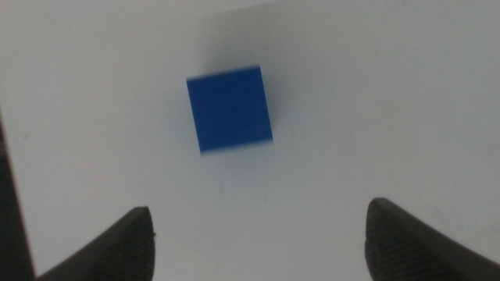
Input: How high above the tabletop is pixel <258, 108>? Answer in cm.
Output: Its height is 5.1 centimeters.
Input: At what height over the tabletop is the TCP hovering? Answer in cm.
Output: The drop is 16.9 centimeters.
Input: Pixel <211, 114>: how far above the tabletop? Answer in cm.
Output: Its height is 5.2 centimeters.
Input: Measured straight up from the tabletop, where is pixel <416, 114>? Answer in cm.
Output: It's 0.0 centimeters up.
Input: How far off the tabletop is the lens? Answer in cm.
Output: It's 28.7 centimeters up.
